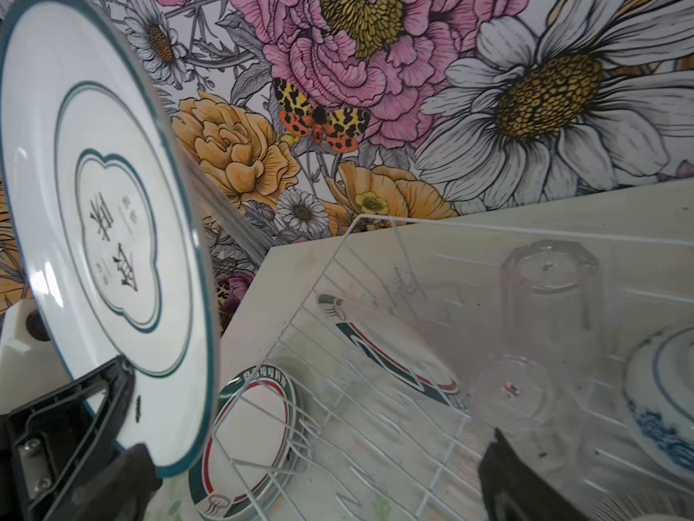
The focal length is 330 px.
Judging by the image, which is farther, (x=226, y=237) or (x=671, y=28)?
(x=226, y=237)

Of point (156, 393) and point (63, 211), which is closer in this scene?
point (156, 393)

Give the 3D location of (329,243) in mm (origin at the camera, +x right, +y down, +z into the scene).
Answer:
(-41, -31, 693)

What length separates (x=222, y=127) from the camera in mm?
606

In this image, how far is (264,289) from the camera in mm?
719

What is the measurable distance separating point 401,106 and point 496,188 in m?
0.18

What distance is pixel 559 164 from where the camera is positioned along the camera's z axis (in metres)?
0.46

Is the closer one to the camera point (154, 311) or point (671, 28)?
point (154, 311)

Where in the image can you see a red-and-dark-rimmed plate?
(394, 354)

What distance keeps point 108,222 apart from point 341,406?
1.230ft

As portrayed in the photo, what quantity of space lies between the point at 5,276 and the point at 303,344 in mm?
480

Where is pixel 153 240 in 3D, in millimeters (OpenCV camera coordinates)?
(-74, -7, 119)

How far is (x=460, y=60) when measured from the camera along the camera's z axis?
40.5 cm

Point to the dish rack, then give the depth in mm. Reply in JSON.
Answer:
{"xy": [363, 244], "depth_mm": 630}

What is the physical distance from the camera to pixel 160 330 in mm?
130

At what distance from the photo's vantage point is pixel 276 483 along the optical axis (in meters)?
0.37

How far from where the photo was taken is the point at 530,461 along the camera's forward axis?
238mm

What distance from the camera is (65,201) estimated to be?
0.16 meters

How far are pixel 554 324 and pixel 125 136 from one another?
0.29 meters
